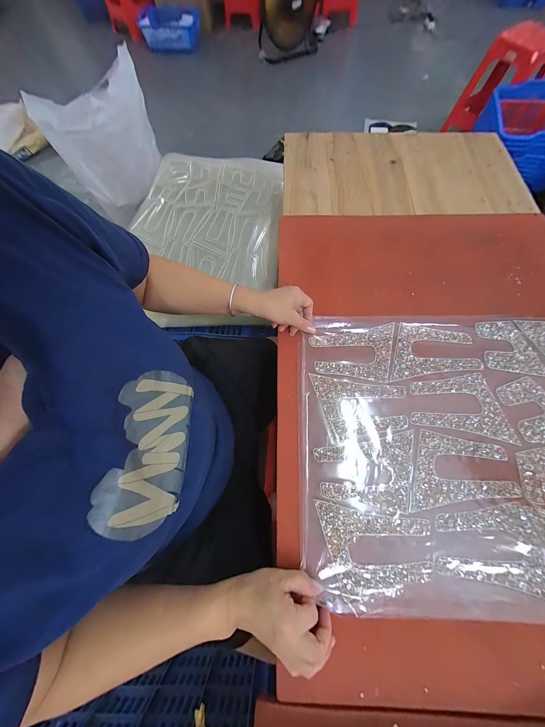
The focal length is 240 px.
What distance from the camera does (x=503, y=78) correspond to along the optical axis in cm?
134.8

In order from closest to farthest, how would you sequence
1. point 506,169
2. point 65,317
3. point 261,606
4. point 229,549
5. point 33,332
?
point 33,332, point 65,317, point 261,606, point 229,549, point 506,169

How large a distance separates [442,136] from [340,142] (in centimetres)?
26.8

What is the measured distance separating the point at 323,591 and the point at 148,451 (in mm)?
283

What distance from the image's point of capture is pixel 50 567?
16.6 cm

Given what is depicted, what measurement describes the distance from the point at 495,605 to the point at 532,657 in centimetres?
5.6

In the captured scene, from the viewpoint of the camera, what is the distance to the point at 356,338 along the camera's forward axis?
446mm

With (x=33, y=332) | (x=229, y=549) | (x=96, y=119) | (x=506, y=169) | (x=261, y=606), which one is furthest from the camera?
(x=96, y=119)

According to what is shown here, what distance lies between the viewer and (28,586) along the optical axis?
0.516 ft

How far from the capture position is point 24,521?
15.5cm

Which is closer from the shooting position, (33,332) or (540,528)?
(33,332)

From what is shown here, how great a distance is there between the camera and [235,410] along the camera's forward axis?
0.583m

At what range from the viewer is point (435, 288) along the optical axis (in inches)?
22.36

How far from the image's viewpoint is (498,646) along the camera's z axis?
11.66 inches

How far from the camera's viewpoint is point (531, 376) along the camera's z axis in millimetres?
410

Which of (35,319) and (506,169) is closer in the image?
(35,319)

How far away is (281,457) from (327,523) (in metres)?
0.108

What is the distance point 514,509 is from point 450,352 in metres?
0.245

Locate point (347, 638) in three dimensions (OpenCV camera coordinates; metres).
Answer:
(0.093, 0.342, 0.300)

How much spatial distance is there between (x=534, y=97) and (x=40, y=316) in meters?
2.382

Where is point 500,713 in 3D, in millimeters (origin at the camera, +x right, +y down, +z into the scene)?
(260, 399, 276)

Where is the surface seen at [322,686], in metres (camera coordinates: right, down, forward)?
(0.060, 0.385, 0.288)

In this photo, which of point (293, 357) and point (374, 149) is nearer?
point (293, 357)
